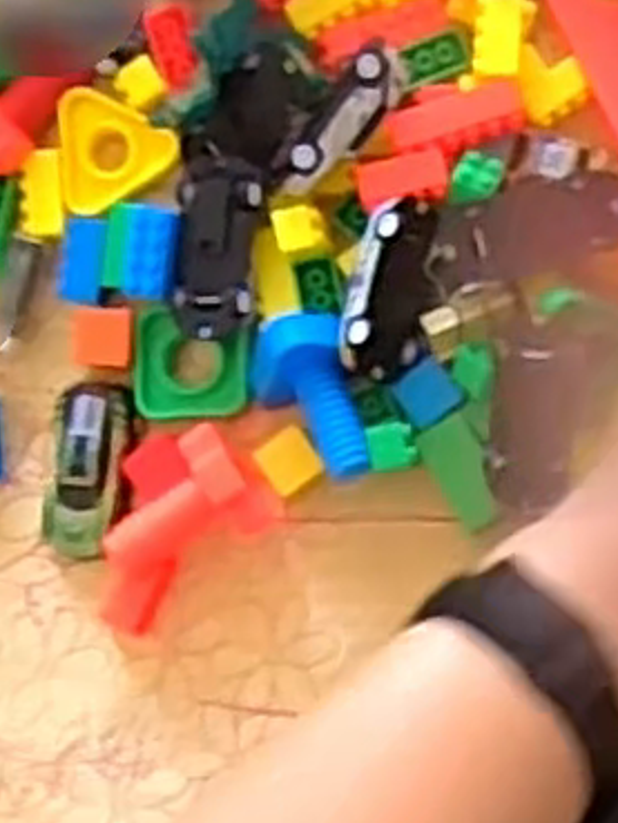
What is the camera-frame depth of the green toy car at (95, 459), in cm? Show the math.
Opposite edges: (101, 381), (77, 560)
Physical size across the line of sight ≈ 6.8 cm
Size in pixels = √((101 - 77)² + (560 - 381)²) = 181 px
Focal length ≈ 1500 px
Distance from the camera = focal length · physical size / size in pixels = 1500 · 6.8 / 181 = 56.4 cm
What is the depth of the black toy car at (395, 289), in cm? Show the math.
Opposite edges: (407, 197), (373, 382)
Physical size across the line of sight ≈ 6.7 cm
Size in pixels = √((407 - 373)² + (382 - 197)²) = 188 px
Distance from the camera = focal length · physical size / size in pixels = 1500 · 6.7 / 188 = 53.5 cm
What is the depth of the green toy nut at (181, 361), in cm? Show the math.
Opposite edges: (132, 364), (250, 364)
Physical size across the line of sight ≈ 4.4 cm
Size in pixels = 250 - 132 = 118 px
Distance from the camera = focal length · physical size / size in pixels = 1500 · 4.4 / 118 = 55.9 cm
